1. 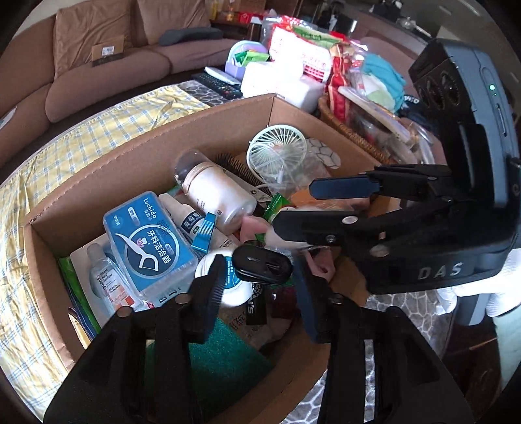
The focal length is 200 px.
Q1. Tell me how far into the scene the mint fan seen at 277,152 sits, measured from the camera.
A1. 25.7 cm

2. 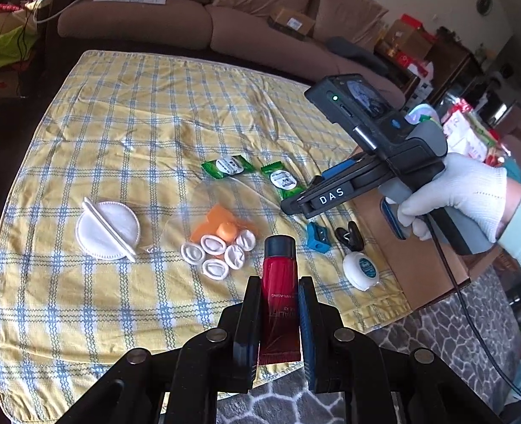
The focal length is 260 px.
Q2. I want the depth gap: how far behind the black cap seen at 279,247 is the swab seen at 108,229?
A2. 6.6 cm

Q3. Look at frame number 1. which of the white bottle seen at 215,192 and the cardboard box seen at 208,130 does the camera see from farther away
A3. the cardboard box

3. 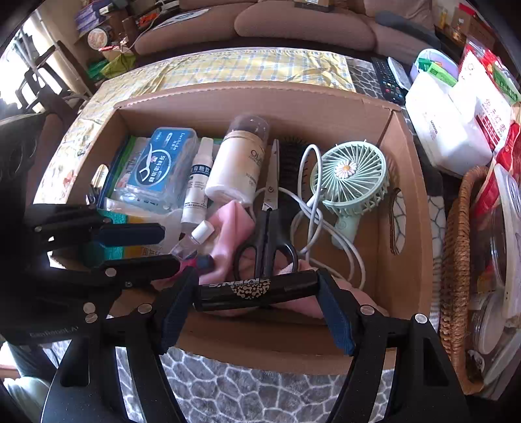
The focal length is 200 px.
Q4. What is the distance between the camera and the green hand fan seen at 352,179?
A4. 16.7 cm

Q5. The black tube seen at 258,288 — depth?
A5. 10.1 cm

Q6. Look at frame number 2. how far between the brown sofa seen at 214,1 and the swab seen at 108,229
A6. 144.0 cm

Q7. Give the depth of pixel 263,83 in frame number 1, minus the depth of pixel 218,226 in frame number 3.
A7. 21.1 cm

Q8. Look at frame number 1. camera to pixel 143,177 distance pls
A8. 18.3 cm

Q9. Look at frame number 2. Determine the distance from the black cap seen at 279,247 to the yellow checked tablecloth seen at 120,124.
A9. 26.8 cm

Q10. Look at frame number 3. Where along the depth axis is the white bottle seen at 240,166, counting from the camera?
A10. 17.6 cm

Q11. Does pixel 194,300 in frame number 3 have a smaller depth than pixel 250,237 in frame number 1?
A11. yes

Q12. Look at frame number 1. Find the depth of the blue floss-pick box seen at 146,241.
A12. 14.5 cm

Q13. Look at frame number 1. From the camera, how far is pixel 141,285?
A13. 12.4 cm

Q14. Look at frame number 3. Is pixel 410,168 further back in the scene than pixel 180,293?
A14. yes

